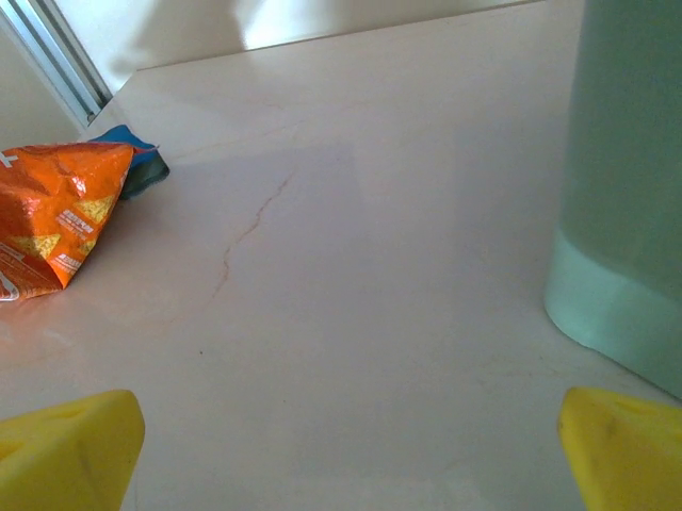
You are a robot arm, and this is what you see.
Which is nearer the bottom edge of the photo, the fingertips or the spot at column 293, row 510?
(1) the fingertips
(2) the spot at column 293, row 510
2
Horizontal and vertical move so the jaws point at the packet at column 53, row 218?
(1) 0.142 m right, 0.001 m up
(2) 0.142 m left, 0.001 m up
2
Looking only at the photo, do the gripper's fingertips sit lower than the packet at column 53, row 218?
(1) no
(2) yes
2
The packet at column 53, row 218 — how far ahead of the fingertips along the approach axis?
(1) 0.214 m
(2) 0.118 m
2
